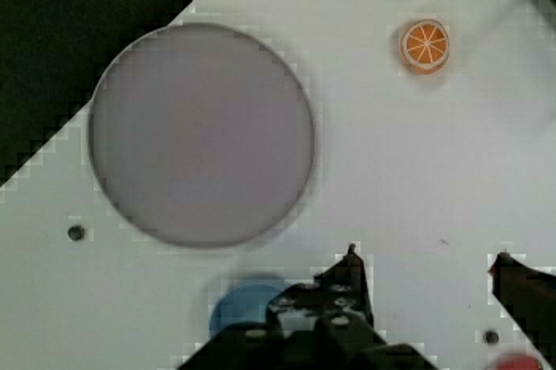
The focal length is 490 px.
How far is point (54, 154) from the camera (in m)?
0.53
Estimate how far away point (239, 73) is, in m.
0.53
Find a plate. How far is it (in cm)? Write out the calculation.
Position in the image: (202, 134)
Edges: (89, 134), (313, 134)
Apparent size = 313 - 89 = 224 px
Physical size ≈ 23.9 cm
Distance from the camera = focal length × physical size / apparent size = 490 × 23.9 / 224 = 52.3 cm
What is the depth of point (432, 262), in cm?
54.0
